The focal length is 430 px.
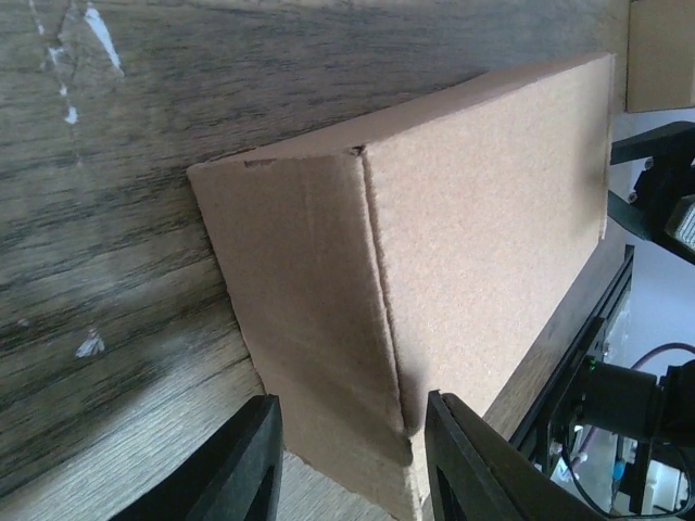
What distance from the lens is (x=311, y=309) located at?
93 mm

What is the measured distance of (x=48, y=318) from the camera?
3.32 inches

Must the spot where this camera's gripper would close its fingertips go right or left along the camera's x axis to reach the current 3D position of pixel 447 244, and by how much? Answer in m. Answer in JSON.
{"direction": "right", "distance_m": 0.021}

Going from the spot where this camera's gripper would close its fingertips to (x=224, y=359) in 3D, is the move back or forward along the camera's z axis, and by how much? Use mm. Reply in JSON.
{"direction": "forward", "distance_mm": 22}

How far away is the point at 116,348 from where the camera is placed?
9.5 centimetres

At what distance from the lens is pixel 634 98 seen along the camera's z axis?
0.457 metres

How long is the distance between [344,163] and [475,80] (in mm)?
143

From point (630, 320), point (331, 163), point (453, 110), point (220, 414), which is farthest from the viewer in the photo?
point (630, 320)

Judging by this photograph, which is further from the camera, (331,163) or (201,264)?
(201,264)

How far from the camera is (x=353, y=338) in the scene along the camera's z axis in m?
0.087

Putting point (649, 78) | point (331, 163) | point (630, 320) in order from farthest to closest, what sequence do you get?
1. point (630, 320)
2. point (649, 78)
3. point (331, 163)

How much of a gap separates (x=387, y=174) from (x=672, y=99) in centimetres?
51.1

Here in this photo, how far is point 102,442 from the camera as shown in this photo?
0.312 ft

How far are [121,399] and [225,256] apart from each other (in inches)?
1.60

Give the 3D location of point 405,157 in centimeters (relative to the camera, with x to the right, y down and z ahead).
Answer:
(1.0, -2.0, 7.9)

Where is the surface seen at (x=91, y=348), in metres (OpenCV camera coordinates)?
(-0.056, 0.018, 0.091)

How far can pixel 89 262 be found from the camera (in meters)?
0.089

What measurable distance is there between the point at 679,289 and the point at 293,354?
2.326 ft

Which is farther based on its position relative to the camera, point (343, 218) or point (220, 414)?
point (220, 414)

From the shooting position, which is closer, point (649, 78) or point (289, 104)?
point (289, 104)

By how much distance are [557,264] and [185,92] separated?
14.0cm

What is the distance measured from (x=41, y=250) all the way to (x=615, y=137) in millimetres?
517

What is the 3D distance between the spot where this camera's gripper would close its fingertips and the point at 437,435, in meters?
0.020

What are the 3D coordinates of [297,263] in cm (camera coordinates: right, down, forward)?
(-1.1, 0.0, 8.9)

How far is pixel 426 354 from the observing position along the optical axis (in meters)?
0.094

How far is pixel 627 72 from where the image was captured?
451mm

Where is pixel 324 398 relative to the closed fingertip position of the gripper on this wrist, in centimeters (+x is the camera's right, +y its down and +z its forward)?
(-0.7, -0.1, 1.1)
